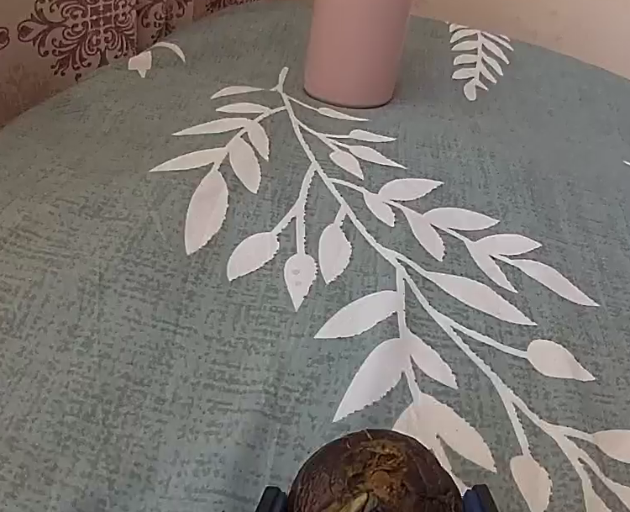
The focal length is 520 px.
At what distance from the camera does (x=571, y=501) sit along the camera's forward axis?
0.421 ft

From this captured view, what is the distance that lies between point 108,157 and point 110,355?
0.124m

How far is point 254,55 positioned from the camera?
0.403 metres

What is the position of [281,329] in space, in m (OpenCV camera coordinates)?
(-0.011, 0.025, 0.174)

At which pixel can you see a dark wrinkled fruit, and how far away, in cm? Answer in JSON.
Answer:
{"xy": [375, 510], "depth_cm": 9.7}

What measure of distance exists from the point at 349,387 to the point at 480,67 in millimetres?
372

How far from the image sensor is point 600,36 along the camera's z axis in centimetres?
92.7

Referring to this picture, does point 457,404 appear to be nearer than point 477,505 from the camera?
No

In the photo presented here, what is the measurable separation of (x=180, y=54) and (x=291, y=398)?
0.315 metres

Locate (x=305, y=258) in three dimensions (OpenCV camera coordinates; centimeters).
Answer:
(-0.4, 0.1, 20.5)

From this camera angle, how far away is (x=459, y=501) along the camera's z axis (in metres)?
0.106

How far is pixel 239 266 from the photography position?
197 mm

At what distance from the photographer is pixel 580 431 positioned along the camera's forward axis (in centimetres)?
14.9

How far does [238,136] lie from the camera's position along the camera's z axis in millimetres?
267

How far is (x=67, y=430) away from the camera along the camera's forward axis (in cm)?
13.0

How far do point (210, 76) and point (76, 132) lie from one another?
0.386ft

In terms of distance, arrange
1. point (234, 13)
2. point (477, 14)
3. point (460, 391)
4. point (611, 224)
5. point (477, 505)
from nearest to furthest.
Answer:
point (477, 505), point (460, 391), point (611, 224), point (234, 13), point (477, 14)

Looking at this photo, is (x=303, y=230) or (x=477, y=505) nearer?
(x=477, y=505)
